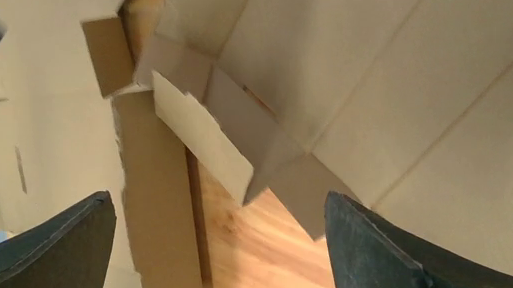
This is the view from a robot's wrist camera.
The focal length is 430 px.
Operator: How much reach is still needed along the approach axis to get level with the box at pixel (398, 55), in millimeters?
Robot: 97 mm
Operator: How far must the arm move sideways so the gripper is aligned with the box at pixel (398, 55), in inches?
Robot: right 3.8 in
